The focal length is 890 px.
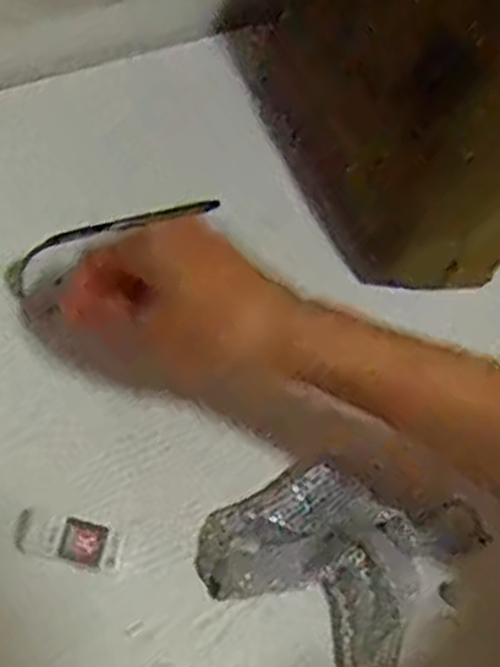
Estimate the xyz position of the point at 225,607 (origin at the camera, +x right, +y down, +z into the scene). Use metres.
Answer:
(-0.011, 0.128, 0.409)

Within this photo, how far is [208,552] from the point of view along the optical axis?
1.398ft

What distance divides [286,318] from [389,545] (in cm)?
13.0

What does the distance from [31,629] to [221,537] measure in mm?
98

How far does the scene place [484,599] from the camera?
425mm

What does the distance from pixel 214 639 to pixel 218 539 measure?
0.158ft

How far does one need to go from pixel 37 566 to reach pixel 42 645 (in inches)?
1.39

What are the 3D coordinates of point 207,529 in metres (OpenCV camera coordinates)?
(-0.021, 0.096, 0.433)

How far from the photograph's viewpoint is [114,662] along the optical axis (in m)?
0.39

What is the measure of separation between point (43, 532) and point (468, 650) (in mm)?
207

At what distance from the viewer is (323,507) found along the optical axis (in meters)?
0.43

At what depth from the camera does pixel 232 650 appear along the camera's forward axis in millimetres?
397

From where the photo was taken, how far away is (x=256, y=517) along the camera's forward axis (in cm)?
43.1

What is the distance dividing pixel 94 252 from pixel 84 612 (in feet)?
0.54

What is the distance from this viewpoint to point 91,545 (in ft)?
1.34

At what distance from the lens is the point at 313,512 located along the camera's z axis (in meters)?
0.43

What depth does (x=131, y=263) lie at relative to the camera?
392 millimetres

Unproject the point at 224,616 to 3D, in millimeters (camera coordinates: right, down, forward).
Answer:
(-12, 131, 407)
